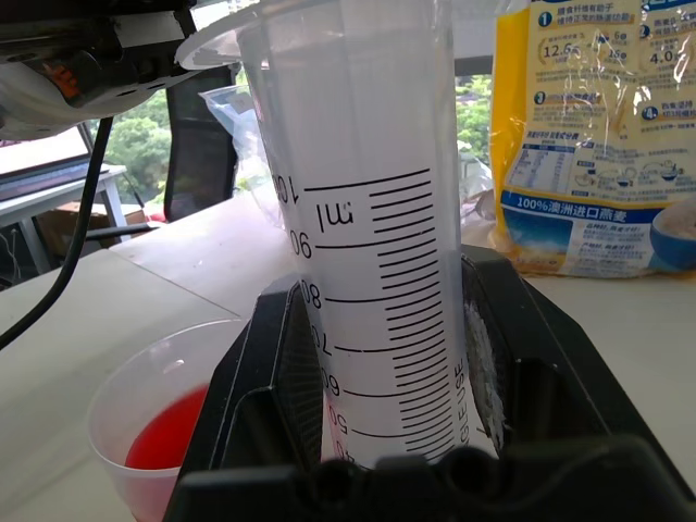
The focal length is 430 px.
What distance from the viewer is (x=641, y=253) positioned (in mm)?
338

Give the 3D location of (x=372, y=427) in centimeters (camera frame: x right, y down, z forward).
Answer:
(0.6, 3.5, 8.9)

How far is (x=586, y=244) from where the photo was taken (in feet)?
1.13

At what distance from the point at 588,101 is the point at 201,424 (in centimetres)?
33.4

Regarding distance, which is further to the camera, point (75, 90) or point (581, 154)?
point (581, 154)

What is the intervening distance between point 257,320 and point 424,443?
0.04 meters

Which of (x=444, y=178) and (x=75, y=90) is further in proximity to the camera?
(x=75, y=90)

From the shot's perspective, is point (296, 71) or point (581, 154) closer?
point (296, 71)

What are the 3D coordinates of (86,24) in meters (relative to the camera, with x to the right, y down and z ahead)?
(-0.070, -0.065, 0.117)

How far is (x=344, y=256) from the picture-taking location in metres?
0.08

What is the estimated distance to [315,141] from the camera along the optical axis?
0.232 ft

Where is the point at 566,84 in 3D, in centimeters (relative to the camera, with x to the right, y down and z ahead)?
(16.0, -12.6, 30.3)

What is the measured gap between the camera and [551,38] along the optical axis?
0.988ft

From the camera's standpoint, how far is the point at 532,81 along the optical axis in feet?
1.04

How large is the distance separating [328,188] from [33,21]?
0.333ft

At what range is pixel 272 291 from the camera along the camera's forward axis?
0.09m

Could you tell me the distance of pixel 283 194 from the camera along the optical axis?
0.08m

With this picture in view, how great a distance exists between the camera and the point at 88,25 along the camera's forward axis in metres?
0.12

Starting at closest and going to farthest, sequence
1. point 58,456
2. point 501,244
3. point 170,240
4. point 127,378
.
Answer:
1. point 127,378
2. point 58,456
3. point 501,244
4. point 170,240

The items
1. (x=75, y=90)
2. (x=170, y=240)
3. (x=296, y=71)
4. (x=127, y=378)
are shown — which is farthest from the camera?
(x=170, y=240)

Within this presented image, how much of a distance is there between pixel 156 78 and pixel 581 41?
29.0 cm

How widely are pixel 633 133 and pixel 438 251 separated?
0.30m

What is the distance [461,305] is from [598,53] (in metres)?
0.29
